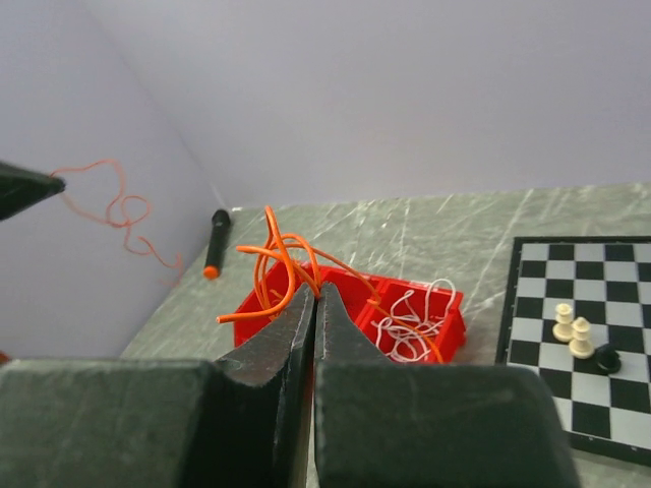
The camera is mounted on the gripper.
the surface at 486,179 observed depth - 0.780 m
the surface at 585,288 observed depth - 0.539 m
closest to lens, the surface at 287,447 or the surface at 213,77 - The surface at 287,447
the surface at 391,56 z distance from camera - 0.690 m
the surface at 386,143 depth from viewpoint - 0.819 m
